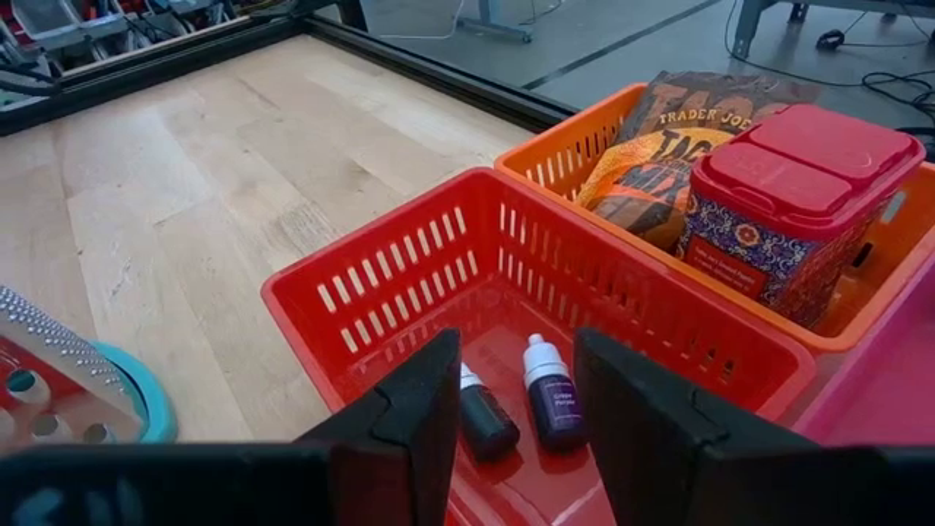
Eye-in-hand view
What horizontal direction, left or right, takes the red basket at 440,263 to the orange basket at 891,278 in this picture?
right
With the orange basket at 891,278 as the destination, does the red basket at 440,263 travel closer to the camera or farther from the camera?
closer
